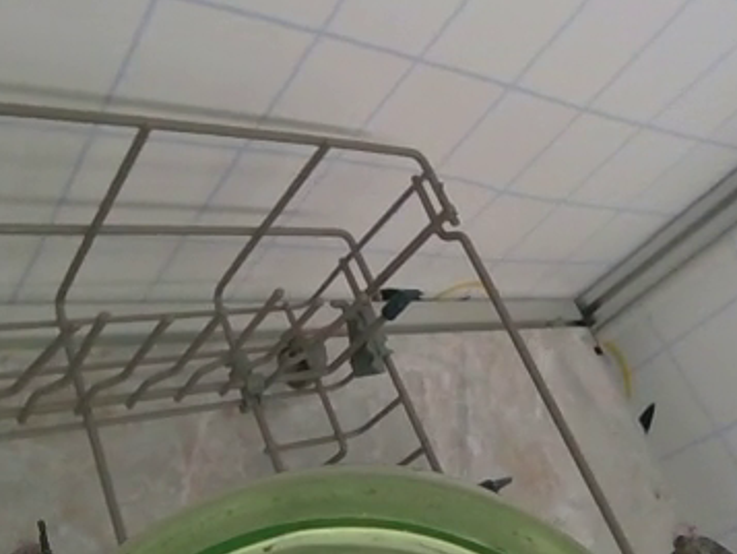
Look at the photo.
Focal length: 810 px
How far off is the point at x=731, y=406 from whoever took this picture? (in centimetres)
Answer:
68.6 cm
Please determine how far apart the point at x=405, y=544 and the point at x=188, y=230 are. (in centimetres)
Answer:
32.7 cm
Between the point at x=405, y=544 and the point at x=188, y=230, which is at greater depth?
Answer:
The point at x=188, y=230
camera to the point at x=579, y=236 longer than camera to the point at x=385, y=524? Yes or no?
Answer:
Yes
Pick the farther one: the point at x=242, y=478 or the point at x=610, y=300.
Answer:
The point at x=610, y=300
